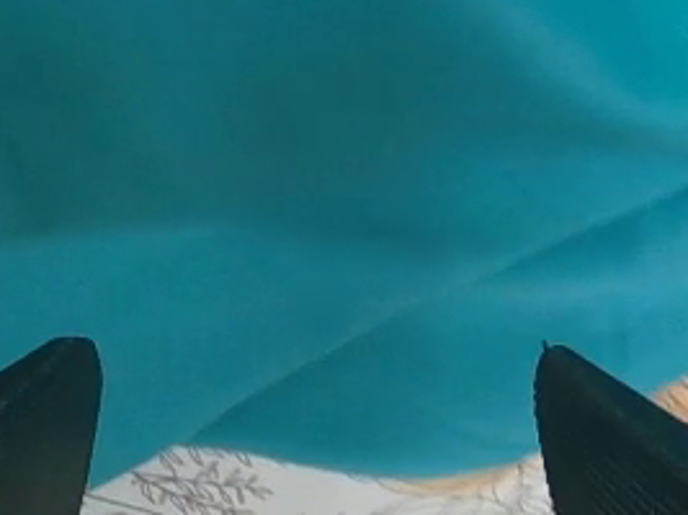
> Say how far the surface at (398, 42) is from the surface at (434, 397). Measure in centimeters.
About 7.9 centimeters.
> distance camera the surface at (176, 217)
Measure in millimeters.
About 176 millimeters.
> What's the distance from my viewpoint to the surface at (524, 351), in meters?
About 0.195 meters.
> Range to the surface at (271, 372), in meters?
About 0.195 meters.
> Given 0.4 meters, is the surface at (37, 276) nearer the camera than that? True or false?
True.
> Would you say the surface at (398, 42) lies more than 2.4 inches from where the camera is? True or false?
True.
